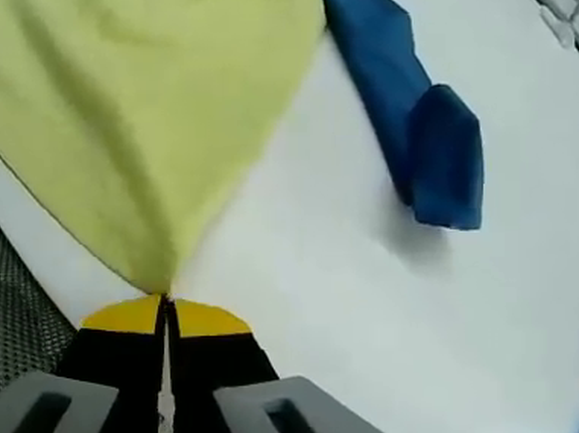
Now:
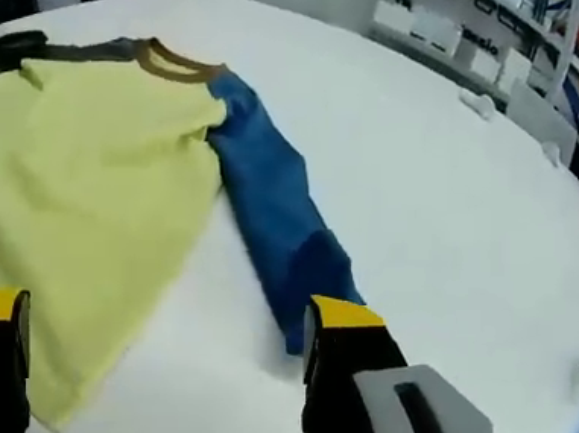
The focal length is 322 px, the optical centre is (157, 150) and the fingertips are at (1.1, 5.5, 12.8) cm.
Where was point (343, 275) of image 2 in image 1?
[472, 136]
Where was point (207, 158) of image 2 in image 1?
out of view
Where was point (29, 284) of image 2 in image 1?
[109, 117]
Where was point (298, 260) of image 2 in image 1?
[415, 119]
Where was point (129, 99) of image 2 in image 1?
out of view
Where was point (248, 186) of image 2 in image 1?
[355, 32]
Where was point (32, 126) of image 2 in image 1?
out of view
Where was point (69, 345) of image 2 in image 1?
[159, 188]
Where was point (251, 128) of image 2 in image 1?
out of view
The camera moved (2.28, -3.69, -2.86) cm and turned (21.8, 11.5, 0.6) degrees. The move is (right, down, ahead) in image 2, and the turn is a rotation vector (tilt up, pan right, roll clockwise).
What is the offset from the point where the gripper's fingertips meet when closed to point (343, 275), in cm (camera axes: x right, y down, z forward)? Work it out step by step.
Match in image 1: (472, 136)
Lens distortion: too large to triangulate
Depth ≈ 14.9 cm
Right of the camera ≈ 10.4 cm
Down from the camera ≈ 7.0 cm
From the fingertips = (right, down, depth) − fingertips = (10.4, 7.0, 14.9) − (1.1, 5.5, 12.8) = (9.3, 1.5, 2.1) cm
Is that point where the fingertips would close? no
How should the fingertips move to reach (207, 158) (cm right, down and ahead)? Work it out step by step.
Match in image 1: out of view, so can't triangulate
Depth ≈ 27.5 cm
Right of the camera = (x − centre x) × depth / focal length = (207 − 157) × 27.5 / 322 = 4.3 cm
Down from the camera = (y − centre y) × depth / focal length = (158 − 150) × 27.5 / 322 = 0.7 cm
From the fingertips = (right, down, depth) − fingertips = (4.3, 0.7, 27.5) − (1.1, 5.5, 12.8) = (3.2, -4.8, 14.7) cm
Is that point where the fingertips would close? no
